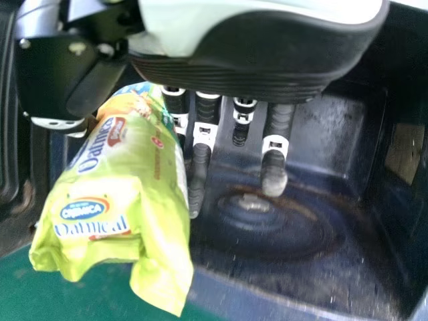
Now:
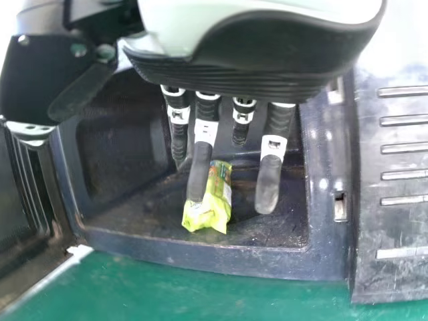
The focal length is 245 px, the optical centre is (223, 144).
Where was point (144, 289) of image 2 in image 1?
out of view
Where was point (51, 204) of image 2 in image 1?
[29, 157]
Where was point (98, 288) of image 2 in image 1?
[69, 303]
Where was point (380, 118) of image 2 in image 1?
out of view
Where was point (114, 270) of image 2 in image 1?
[97, 279]
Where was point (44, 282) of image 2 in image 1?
out of view
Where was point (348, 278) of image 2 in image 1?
out of view
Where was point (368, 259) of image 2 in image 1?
out of view
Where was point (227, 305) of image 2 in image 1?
out of view
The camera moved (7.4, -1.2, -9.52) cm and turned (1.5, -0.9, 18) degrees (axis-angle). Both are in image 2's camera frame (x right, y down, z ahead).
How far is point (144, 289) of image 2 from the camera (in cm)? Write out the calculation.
Same point in image 1: out of view, so can't triangulate
Depth ≈ 23.1 cm
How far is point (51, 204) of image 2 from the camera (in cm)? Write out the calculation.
Same point in image 1: (29, 157)
Lens distortion: too large to triangulate
Depth ≈ 27.6 cm
